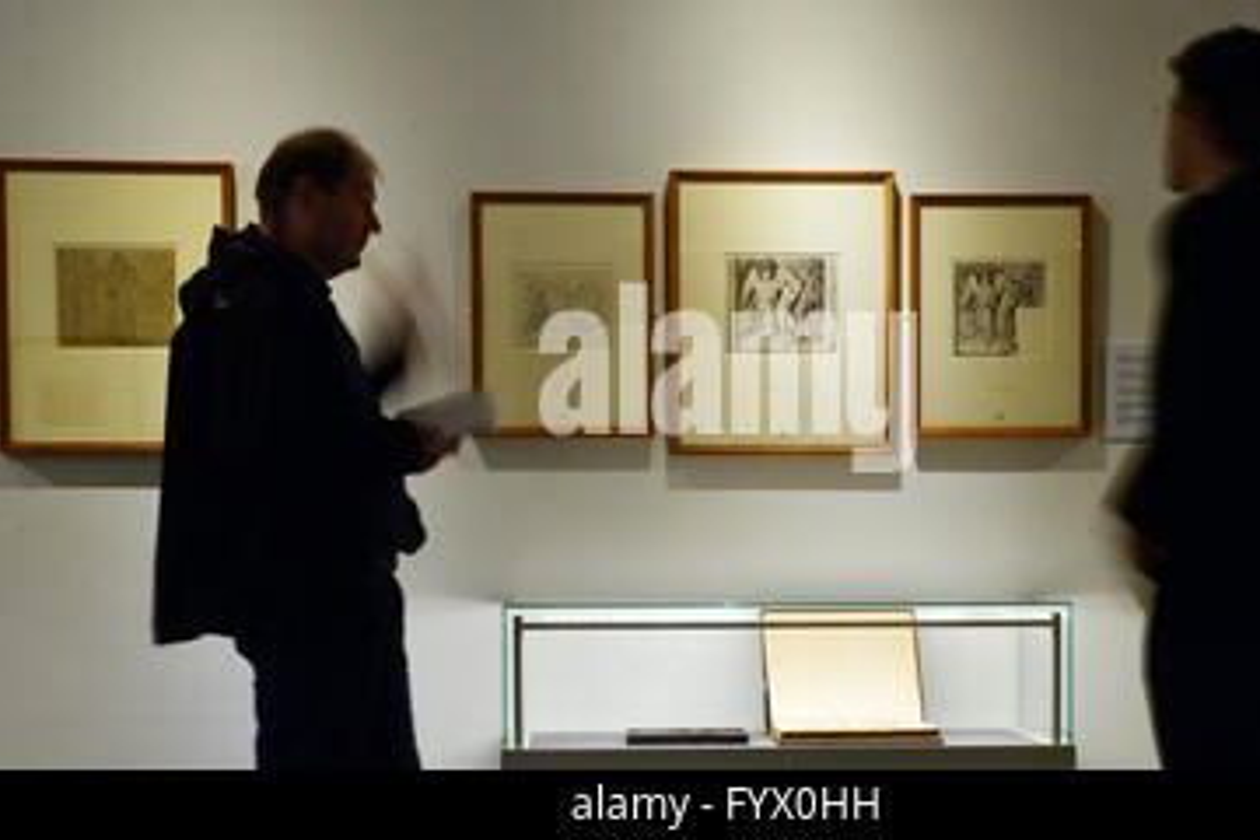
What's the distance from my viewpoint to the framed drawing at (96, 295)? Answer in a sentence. The framed drawing at (96, 295) has a depth from the camera of 335 centimeters.
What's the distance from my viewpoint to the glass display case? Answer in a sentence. The glass display case has a depth from the camera of 351 centimeters.
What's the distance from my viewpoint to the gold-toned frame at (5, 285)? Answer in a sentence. The gold-toned frame at (5, 285) has a depth from the camera of 342 centimeters.
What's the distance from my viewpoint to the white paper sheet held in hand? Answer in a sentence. The white paper sheet held in hand has a depth from the camera of 300 centimeters.
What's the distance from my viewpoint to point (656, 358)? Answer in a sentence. Point (656, 358) has a depth from the camera of 340 centimeters.
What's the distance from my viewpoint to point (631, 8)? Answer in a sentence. Point (631, 8) has a depth from the camera of 352 centimeters.
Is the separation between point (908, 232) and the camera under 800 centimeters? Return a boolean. true
